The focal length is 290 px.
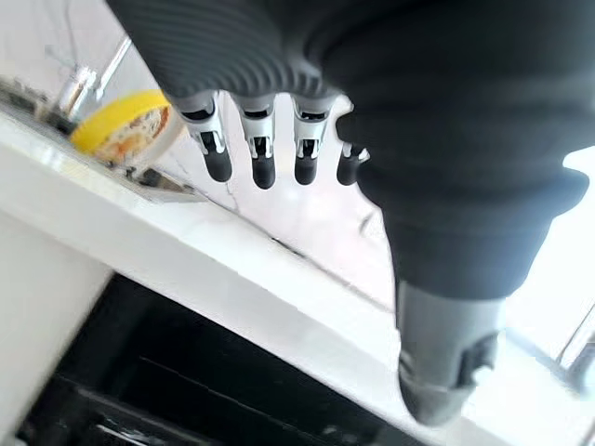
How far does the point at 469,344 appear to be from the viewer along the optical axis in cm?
7.4

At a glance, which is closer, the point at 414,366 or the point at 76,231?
the point at 414,366

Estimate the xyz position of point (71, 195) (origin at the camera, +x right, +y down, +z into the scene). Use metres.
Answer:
(-0.158, -0.031, 0.203)

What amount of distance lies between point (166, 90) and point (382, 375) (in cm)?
26.0

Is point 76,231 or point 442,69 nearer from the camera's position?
point 442,69

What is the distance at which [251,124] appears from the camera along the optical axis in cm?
13.4

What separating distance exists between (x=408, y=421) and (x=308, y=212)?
1.952 ft

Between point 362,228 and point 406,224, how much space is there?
30.89 inches

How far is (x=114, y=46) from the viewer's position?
27.01 inches

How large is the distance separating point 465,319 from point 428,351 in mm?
17

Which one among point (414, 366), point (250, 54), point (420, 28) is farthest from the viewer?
point (414, 366)

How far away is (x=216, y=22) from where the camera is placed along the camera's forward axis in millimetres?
63

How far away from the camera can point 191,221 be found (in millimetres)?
282

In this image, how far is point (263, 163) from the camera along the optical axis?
0.160 meters

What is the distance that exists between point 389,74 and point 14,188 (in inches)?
10.44

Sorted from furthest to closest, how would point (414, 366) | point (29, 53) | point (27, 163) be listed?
point (29, 53)
point (27, 163)
point (414, 366)

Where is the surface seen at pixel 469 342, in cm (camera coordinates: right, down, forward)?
(4.3, 2.6, 7.3)

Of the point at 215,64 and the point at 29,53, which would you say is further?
the point at 29,53

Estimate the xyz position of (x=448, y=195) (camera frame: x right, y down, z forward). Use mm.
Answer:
(28, -8, 54)

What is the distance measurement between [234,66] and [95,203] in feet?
0.597

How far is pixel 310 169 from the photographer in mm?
168

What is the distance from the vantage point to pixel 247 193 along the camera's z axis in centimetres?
77.0

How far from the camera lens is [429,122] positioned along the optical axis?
0.051m
